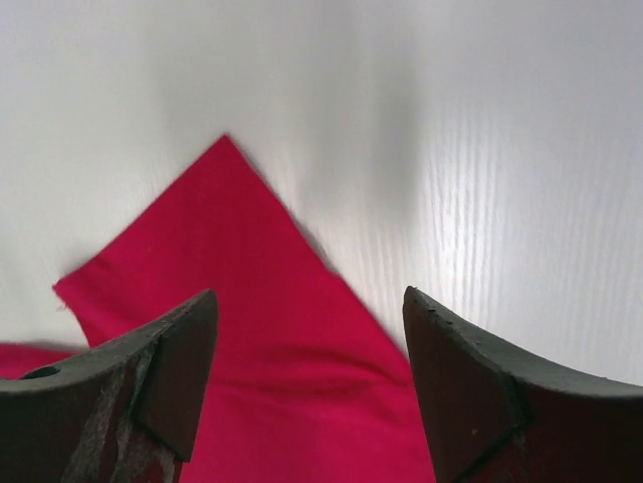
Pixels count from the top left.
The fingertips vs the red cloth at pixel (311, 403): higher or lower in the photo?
Higher.
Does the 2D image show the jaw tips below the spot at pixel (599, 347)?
No.
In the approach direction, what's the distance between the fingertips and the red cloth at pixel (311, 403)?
Approximately 8 millimetres.
